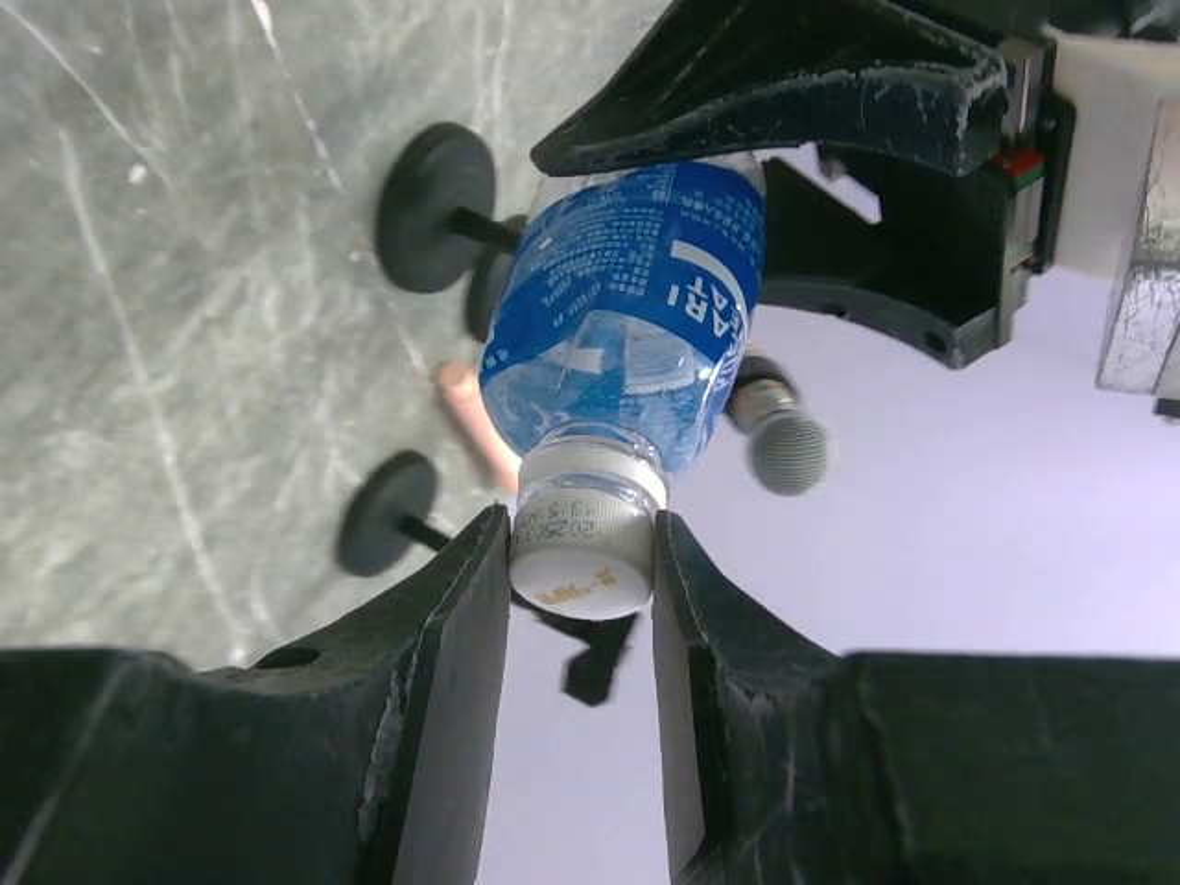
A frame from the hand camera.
* **width (the Pocari Sweat bottle):** 5.9 cm
* **the white cap located at column 583, row 542 depth:** 13.3 cm
* **the Pocari Sweat bottle distance from viewpoint:** 16.2 cm
